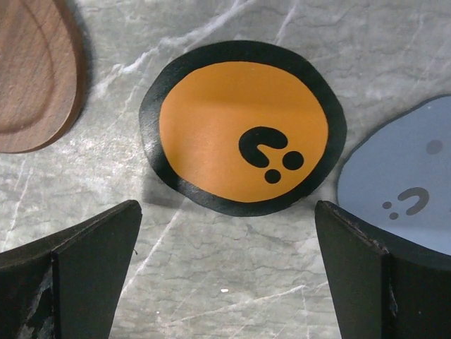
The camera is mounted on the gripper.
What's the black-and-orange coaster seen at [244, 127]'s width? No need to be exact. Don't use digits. nine centimetres
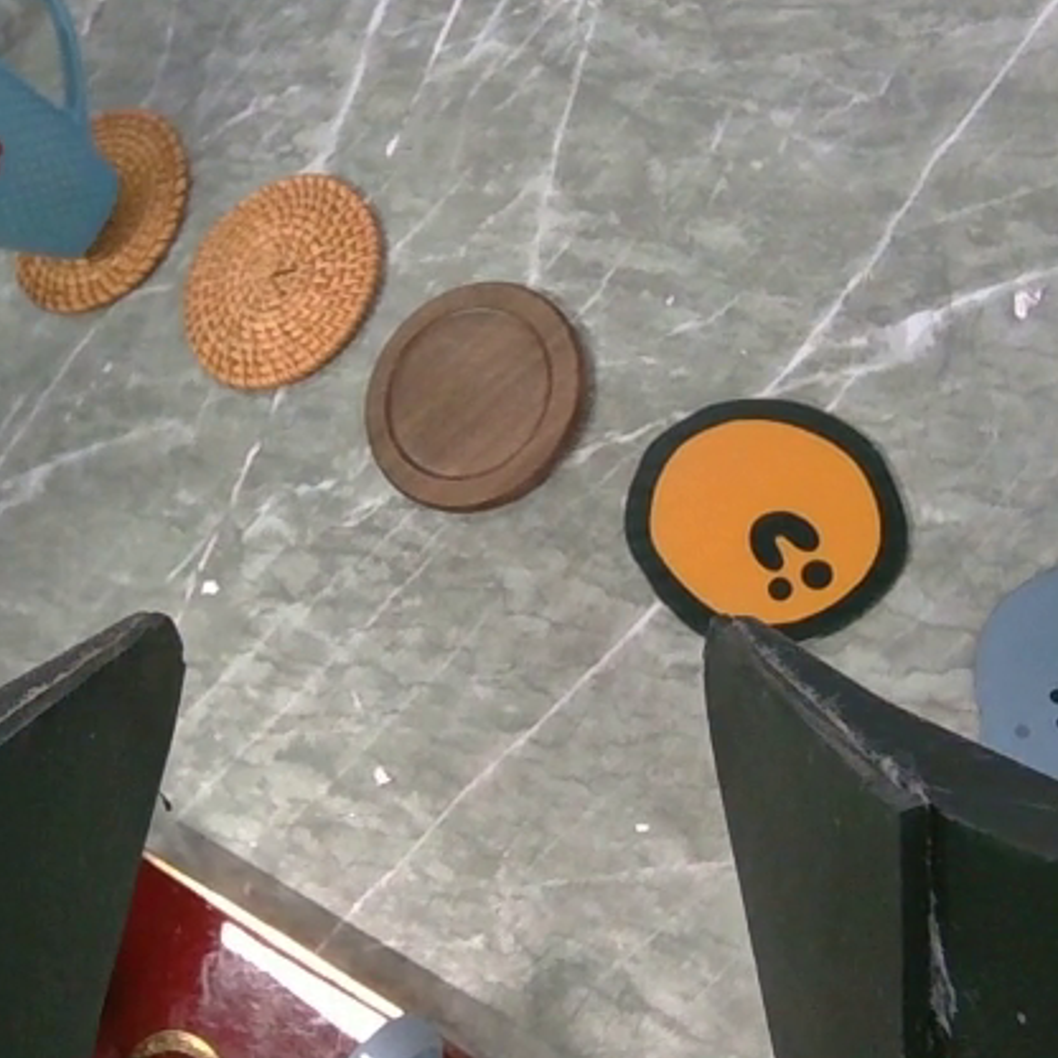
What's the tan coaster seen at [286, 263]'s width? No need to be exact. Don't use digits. ten centimetres
